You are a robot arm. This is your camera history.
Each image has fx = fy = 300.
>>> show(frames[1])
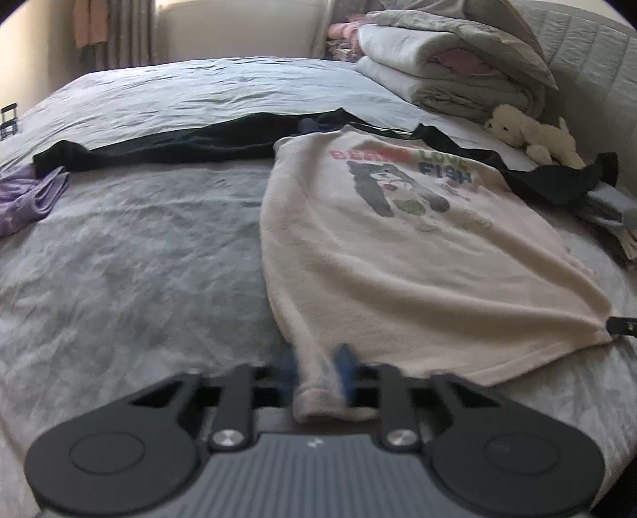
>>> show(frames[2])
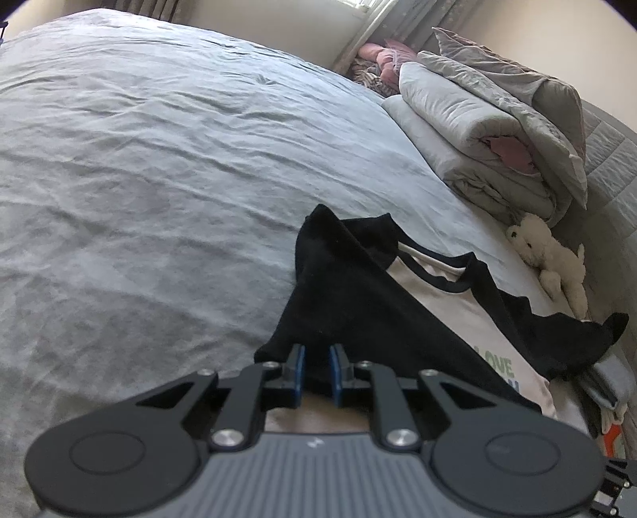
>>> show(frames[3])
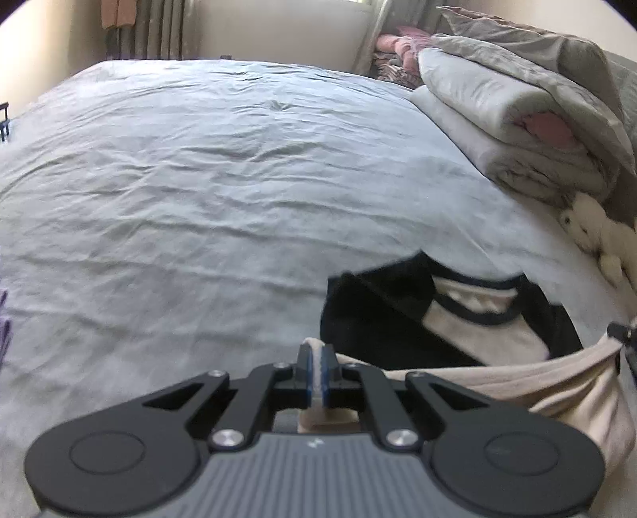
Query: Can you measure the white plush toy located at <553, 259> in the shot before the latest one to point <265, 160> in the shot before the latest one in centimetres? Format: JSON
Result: {"estimate_cm": 65.9}
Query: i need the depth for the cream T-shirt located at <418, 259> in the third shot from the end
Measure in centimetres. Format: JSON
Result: {"estimate_cm": 22.3}
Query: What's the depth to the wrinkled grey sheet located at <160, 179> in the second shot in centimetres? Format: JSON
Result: {"estimate_cm": 21.5}
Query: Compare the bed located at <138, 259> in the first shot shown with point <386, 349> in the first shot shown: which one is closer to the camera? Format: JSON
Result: {"estimate": "point <386, 349> in the first shot shown"}
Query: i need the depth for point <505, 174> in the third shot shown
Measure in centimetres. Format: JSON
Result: {"estimate_cm": 50.8}
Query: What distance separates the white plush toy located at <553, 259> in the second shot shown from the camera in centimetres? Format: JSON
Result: {"estimate_cm": 52.8}
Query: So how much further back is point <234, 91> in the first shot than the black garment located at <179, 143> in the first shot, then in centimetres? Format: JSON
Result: {"estimate_cm": 26.4}
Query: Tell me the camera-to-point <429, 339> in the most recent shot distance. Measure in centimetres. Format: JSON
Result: {"estimate_cm": 21.2}
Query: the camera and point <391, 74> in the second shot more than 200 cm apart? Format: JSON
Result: {"estimate": false}
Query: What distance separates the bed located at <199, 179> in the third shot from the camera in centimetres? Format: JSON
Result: {"estimate_cm": 32.9}
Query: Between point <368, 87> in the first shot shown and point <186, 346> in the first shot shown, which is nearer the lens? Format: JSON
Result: {"estimate": "point <186, 346> in the first shot shown"}
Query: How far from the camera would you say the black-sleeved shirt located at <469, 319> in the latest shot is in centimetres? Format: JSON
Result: {"estimate_cm": 24.8}
